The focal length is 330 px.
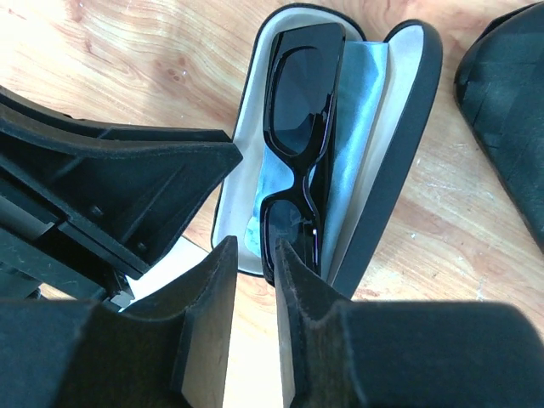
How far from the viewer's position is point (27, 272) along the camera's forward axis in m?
0.12

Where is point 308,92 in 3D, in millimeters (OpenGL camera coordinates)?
(19, 53, -160)

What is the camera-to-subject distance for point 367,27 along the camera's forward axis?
176mm

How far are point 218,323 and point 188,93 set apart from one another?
6.56 inches

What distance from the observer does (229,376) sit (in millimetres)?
285

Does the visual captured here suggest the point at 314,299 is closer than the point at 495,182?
Yes

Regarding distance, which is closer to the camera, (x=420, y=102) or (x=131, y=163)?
(x=420, y=102)

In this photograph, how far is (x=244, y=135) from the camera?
0.19m

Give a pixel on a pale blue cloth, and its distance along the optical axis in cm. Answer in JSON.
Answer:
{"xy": [357, 110], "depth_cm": 16.6}

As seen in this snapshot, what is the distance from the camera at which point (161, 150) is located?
154 mm

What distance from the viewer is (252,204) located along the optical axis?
8.51 inches

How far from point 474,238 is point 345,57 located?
125 millimetres

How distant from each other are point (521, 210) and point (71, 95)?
0.30m

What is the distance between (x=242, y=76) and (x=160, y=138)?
72 mm

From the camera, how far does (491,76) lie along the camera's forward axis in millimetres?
139

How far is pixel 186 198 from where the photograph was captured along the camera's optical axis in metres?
0.18

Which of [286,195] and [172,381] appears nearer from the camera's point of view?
[172,381]

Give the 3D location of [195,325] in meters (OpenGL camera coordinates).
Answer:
(-0.016, -0.027, -0.073)
